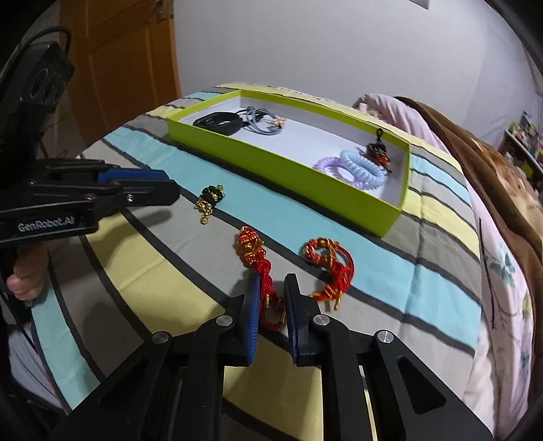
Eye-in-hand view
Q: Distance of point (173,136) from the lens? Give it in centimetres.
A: Approximately 22.8 centimeters.
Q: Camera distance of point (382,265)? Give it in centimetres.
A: Approximately 13.8 centimeters.
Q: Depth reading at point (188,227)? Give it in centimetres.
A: Approximately 15.5 centimeters.
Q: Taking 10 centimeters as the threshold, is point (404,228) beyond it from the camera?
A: Yes.
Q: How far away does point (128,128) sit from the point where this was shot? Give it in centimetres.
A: Approximately 28.1 centimeters.
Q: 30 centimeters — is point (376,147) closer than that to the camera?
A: Yes.
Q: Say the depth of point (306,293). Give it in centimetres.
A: Approximately 12.7 centimeters.
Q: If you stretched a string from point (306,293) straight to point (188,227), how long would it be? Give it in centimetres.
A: Approximately 10.0 centimeters.
